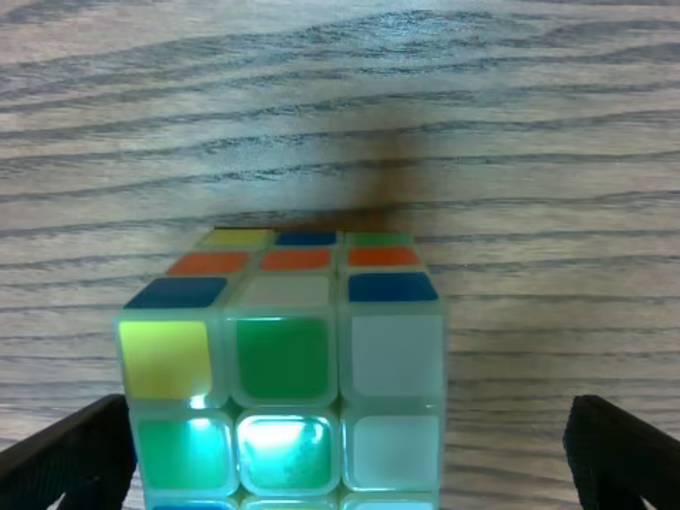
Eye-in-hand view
depth of the point at (251, 213)
Report lengths in mm. Roughly is fine. Format: JSON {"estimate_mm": 130}
Depth reading at the point at (329, 480)? Report lengths in mm. Roughly is fine. Format: JSON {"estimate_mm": 85}
which is deeper the point at (336, 333) or the point at (522, 241)
Format: JSON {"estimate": "point at (522, 241)"}
How far away from the viewer does the point at (234, 466) sit? Report lengths in mm. Roughly is fine. Format: JSON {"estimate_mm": 85}
Report the depth value at the point at (111, 214). Report lengths in mm. Roughly is fine. Format: JSON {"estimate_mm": 131}
Please tell me the depth of the point at (497, 452) as seen from the camera. Report lengths in mm. Roughly is fine. Format: JSON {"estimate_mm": 149}
Estimate the true distance between the point at (329, 480) and the point at (497, 452). Report lengths in mm. Roughly is fine. Format: JSON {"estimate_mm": 87}
